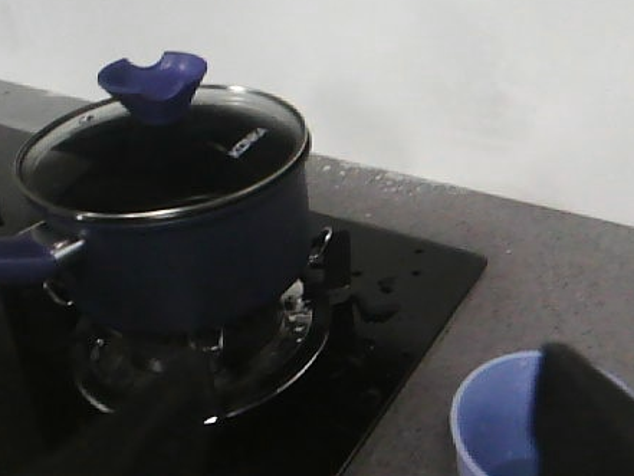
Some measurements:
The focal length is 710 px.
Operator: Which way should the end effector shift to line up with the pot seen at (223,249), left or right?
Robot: left
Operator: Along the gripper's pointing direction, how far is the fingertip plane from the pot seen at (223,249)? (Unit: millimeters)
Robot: 261 millimeters
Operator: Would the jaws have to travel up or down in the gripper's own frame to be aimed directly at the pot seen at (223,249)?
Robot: down
